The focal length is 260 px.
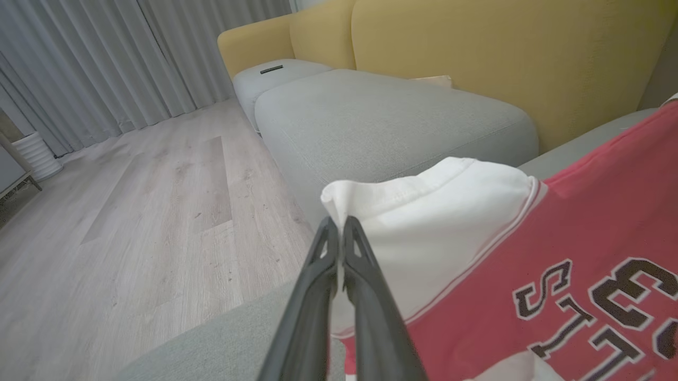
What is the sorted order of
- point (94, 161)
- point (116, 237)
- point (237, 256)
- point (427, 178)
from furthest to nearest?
point (94, 161) > point (116, 237) > point (237, 256) > point (427, 178)

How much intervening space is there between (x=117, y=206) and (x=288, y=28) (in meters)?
1.921

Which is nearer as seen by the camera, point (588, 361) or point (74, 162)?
point (588, 361)

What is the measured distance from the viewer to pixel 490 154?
55.9 cm

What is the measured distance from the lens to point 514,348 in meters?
0.179

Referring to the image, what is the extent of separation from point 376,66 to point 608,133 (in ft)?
3.327

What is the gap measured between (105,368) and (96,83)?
10.479ft

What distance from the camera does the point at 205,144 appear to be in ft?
6.321

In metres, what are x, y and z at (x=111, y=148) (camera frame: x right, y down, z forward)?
(-2.248, -0.530, 2.479)

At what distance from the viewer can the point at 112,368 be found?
64.3cm

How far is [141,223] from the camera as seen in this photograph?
120.6 centimetres

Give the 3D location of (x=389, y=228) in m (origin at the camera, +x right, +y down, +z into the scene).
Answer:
(0.025, 0.013, 0.129)

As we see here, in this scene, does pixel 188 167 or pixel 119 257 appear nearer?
pixel 119 257

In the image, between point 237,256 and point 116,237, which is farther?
point 116,237

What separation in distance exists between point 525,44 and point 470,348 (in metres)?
0.734

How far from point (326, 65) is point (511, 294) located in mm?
1702

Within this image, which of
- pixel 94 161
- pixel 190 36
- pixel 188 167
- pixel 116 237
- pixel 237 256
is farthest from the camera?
pixel 190 36

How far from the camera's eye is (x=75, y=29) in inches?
91.21

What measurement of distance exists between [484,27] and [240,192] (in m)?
1.117

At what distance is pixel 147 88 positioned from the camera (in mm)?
2753

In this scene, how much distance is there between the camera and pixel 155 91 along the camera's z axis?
2.838 meters

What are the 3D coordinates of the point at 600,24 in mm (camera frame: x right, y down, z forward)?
(515, -351, 470)

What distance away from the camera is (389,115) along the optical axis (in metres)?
0.652
